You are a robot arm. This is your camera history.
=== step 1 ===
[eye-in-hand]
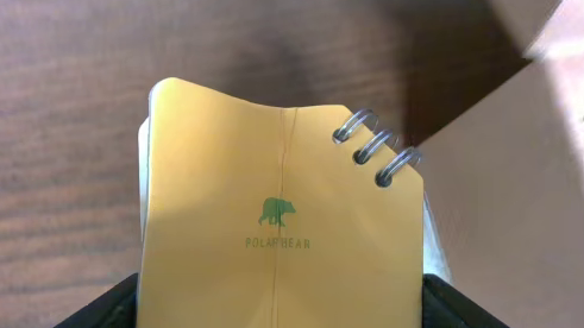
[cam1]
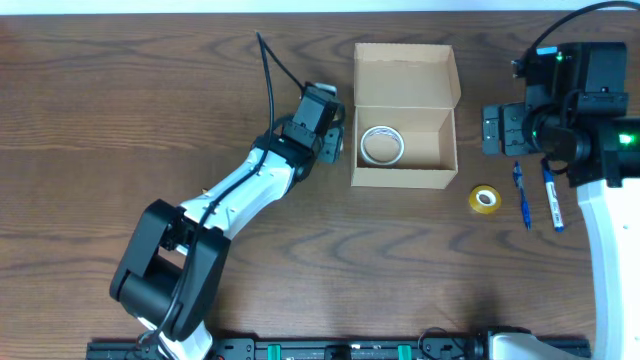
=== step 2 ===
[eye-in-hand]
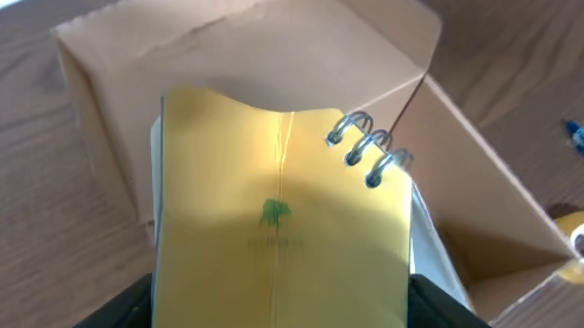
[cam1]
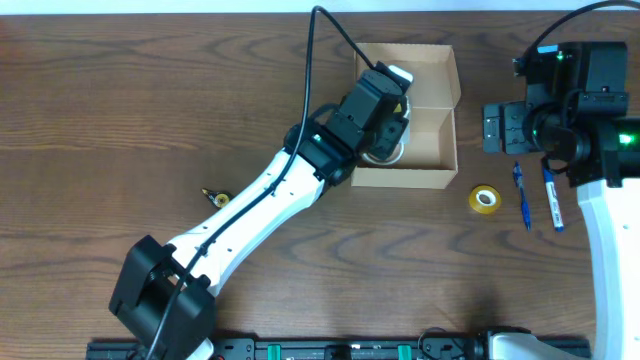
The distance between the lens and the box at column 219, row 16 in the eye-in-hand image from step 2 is 28 cm.
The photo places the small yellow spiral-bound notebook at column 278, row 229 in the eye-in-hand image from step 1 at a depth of 9 cm.
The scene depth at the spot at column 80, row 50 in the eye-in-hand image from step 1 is 19 cm.
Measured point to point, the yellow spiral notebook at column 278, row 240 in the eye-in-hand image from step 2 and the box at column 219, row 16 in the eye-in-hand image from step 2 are 24 cm apart.
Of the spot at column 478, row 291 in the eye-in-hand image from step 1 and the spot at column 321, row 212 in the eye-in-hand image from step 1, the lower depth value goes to the spot at column 321, row 212 in the eye-in-hand image from step 1.
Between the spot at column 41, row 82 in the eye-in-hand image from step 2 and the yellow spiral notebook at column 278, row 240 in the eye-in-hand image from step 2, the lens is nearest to the yellow spiral notebook at column 278, row 240 in the eye-in-hand image from step 2.
